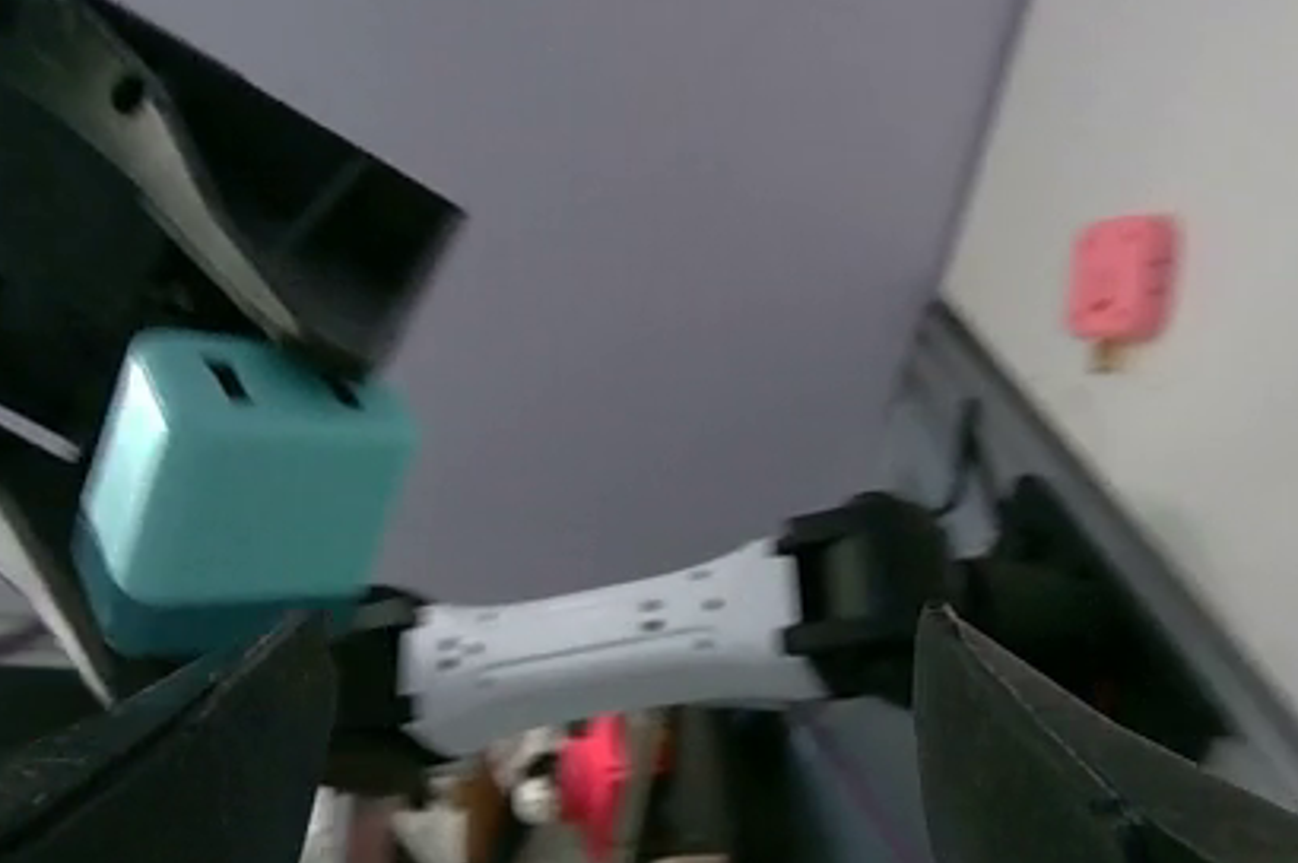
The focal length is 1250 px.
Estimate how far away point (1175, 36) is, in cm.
58.0
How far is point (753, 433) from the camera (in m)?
0.857
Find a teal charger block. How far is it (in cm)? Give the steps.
Pixel: (245, 480)
Endpoints: (93, 464), (373, 557)
Size in the image = √((373 − 93)² + (557 − 464)²) = 295 px
Real size ≈ 4.3 cm
Depth = focal length × real size ÷ size in the image = 1250 × 4.3 ÷ 295 = 18.2 cm
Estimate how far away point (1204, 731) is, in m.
0.501
